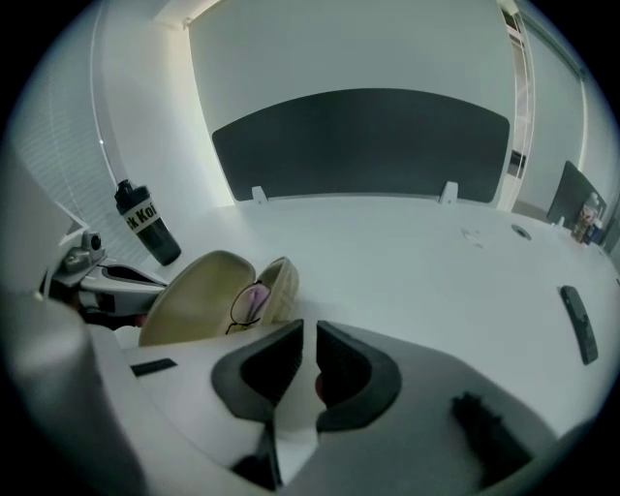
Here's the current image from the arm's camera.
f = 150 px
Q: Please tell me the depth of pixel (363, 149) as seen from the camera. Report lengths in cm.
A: 28.1
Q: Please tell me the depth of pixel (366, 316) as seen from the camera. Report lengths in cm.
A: 13.8
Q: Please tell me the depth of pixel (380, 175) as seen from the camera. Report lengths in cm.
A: 30.9
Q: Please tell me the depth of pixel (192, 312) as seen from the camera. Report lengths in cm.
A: 12.5
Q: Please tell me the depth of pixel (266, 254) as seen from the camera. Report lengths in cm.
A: 24.4
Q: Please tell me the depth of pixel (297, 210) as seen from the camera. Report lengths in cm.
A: 35.2
